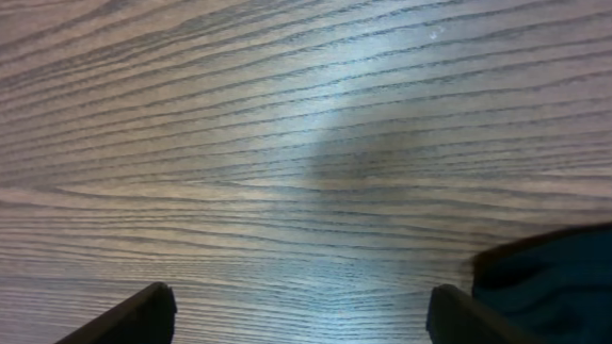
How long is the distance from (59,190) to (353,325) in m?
0.231

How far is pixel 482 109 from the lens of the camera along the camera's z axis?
191 mm

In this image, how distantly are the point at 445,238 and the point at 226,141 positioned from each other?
0.147 m

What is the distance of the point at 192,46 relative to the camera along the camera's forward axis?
212 mm

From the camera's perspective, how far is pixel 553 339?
184mm

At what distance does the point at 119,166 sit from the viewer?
0.236 m

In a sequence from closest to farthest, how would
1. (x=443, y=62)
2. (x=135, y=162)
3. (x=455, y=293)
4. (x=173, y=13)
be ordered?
(x=455, y=293) < (x=443, y=62) < (x=173, y=13) < (x=135, y=162)

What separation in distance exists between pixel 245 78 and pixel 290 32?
0.038 metres

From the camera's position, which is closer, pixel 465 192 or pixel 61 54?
pixel 465 192

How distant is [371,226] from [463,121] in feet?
0.263

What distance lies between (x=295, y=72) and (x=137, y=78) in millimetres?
105

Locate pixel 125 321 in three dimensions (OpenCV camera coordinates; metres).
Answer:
(-0.037, 0.031, 0.070)

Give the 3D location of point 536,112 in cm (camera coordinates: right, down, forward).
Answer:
(12.4, -3.2, 18.7)

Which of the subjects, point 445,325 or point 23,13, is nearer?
point 445,325

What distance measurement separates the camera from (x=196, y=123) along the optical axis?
0.221 metres

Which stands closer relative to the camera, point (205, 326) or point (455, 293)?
point (455, 293)

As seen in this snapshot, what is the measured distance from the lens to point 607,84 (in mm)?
179

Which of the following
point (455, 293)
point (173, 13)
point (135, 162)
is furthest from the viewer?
point (135, 162)

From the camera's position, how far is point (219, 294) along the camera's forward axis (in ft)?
0.794

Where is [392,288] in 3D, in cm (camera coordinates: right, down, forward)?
(5.5, 7.4, 21.9)

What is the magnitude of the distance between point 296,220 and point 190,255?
3.22 inches

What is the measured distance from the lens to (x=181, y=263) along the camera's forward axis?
24.2 centimetres

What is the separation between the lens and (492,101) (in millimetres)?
189
